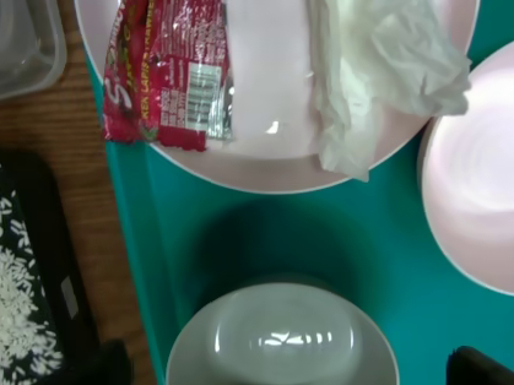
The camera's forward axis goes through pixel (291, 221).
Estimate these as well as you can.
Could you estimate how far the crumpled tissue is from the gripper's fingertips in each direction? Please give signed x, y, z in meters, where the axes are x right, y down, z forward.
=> [0.041, -0.099, 0.079]
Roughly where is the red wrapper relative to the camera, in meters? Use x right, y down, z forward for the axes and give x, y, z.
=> [-0.061, -0.071, 0.190]
